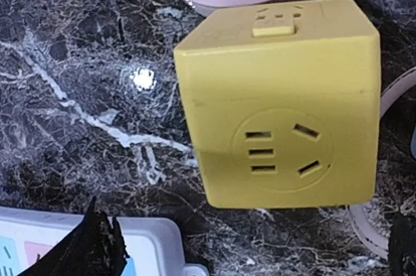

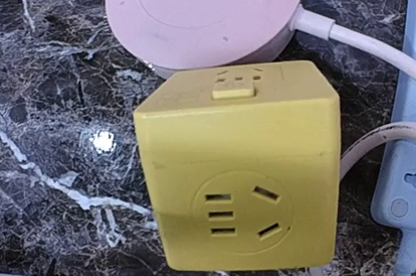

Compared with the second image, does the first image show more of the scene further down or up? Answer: down
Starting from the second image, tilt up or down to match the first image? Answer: down
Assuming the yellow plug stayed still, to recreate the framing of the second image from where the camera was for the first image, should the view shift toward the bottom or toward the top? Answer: toward the top
